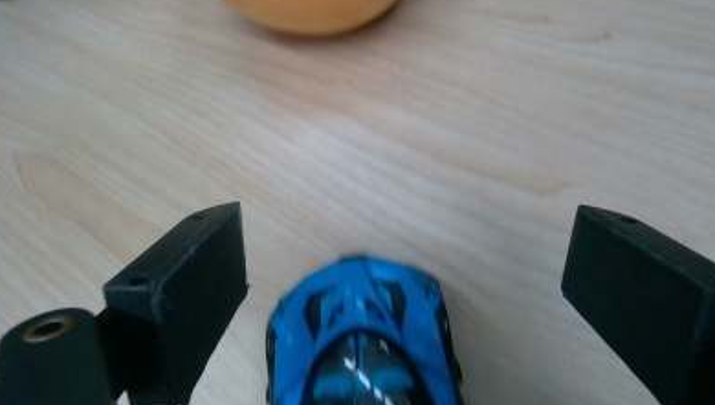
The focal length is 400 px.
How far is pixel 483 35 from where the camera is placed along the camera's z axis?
8.96 inches

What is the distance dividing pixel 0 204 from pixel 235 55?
156 mm

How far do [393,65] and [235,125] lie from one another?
0.10 m

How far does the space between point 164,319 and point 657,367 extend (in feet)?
0.28

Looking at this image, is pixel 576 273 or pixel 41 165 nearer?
pixel 576 273

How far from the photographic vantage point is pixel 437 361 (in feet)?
0.43

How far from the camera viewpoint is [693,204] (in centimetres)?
16.7

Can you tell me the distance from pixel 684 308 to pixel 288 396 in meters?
0.11

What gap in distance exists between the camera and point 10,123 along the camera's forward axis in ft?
0.83

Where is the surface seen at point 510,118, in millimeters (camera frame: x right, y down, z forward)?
(77, -43, 200)

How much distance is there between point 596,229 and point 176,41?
0.894 feet

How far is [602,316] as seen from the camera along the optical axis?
0.08m

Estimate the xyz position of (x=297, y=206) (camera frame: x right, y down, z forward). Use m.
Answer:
(-0.029, 0.002, 0.195)

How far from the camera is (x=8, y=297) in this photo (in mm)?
196

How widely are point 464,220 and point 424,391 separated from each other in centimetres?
8.0

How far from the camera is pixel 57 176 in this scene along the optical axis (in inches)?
8.91

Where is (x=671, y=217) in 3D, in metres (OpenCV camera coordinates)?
(0.134, 0.006, 0.166)

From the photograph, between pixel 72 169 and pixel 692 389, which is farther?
pixel 72 169

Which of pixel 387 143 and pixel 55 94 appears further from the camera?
pixel 55 94

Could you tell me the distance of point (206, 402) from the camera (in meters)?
0.16

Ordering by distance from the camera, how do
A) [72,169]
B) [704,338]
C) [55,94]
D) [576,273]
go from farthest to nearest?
1. [55,94]
2. [72,169]
3. [576,273]
4. [704,338]

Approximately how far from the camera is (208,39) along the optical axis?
261 millimetres

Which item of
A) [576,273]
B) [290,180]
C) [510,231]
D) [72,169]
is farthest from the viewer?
[72,169]
